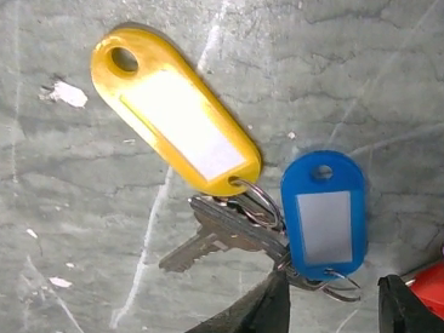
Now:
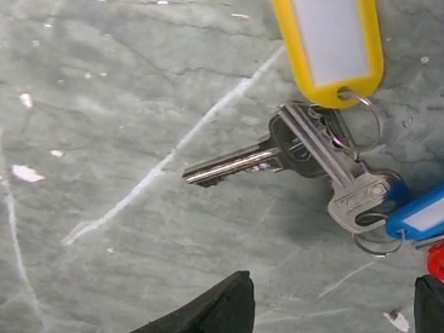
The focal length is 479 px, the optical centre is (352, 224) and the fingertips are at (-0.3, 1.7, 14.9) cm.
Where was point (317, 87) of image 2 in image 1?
[210, 181]
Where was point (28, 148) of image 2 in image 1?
[51, 264]
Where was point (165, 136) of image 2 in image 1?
[132, 239]
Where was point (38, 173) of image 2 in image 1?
[67, 281]
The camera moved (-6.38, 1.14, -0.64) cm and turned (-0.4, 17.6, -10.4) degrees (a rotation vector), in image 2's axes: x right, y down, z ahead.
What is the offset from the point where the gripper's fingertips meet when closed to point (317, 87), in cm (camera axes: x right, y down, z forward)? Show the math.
Same point in image 1: (210, 181)
Lens distortion: small
Without the rotation = (210, 181) rotated by (0.4, -17.6, 10.4) degrees = (41, 127)
Shift in x = 41 − 317 = -276 px
Pixels from centre = 41 − 352 = -311 px
Depth = (focal length × move right − pixels from centre × move ahead) ÷ shift = (479 × (-6.38) − (-311) × (-0.64)) ÷ (-276) = (-3056.02 − 199.04) ÷ (-276) = -3255.06 ÷ (-276) = 11.8 cm
Right of the camera = (x − centre x) × depth ÷ focal length = (317 − 352) × 11.8 ÷ 479 = -0.9 cm
Down from the camera = (y − centre y) × depth ÷ focal length = (87 − 224) × 11.8 ÷ 479 = -3.4 cm
From the fingertips = (right, down, depth) − fingertips = (-0.9, -3.4, 11.8) − (-0.3, 1.7, 14.9) = (-0.6, -5.1, -3.1) cm
Between the fingers? no
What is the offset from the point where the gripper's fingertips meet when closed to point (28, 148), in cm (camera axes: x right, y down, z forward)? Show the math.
Same point in image 1: (51, 264)
Lens distortion: small
Without the rotation = (51, 264) rotated by (0.4, -17.6, 10.4) degrees = (-216, 184)
Shift in x = -216 − 28 = -244 px
Pixels from centre = -216 − 352 = -568 px
Depth = (focal length × move right − pixels from centre × move ahead) ÷ shift = (479 × (-6.38) − (-568) × (-0.64)) ÷ (-244) = (-3056.02 − 363.52) ÷ (-244) = -3419.54 ÷ (-244) = 14.0 cm
Right of the camera ≈ -9.6 cm
Down from the camera ≈ -2.3 cm
From the fingertips = (right, down, depth) − fingertips = (-9.6, -2.3, 14.0) − (-0.3, 1.7, 14.9) = (-9.3, -4.0, -0.9) cm
Between the fingers? no
